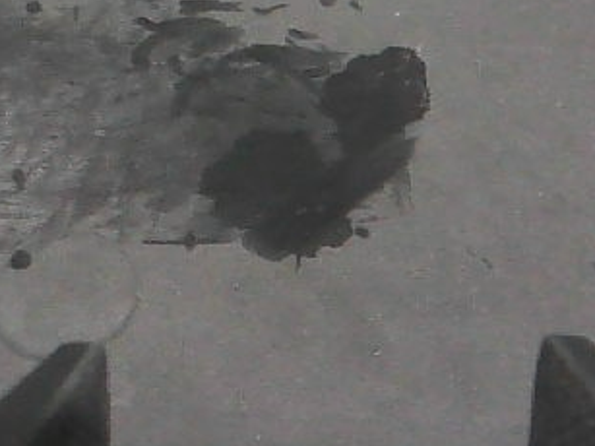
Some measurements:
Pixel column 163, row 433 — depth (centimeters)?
approximately 27.0 centimeters
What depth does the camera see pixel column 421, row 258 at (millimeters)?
approximately 305 millimeters
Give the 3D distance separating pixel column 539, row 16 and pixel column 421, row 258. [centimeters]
approximately 12.9 centimeters
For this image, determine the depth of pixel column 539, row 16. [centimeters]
approximately 37.4 centimeters
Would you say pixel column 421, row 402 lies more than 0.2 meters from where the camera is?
yes
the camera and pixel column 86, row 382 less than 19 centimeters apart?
yes
